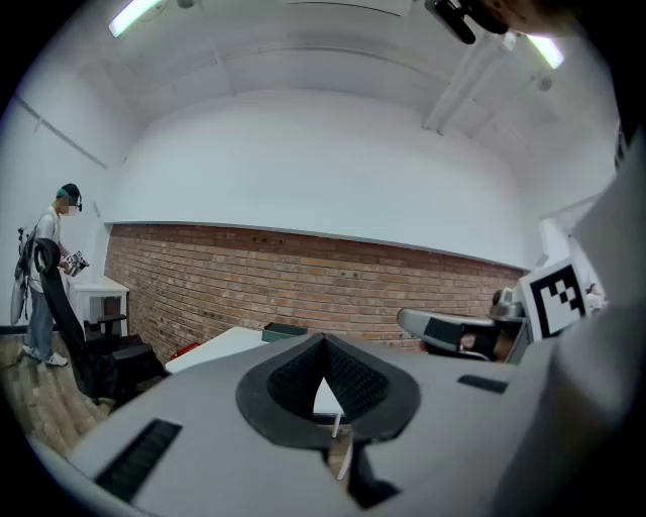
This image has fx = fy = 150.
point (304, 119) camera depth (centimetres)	105.2
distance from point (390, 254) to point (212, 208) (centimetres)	131.6
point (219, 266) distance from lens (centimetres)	99.0
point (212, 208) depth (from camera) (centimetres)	90.3
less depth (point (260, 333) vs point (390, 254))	point (260, 333)
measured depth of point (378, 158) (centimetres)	101.8
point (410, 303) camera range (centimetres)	102.6
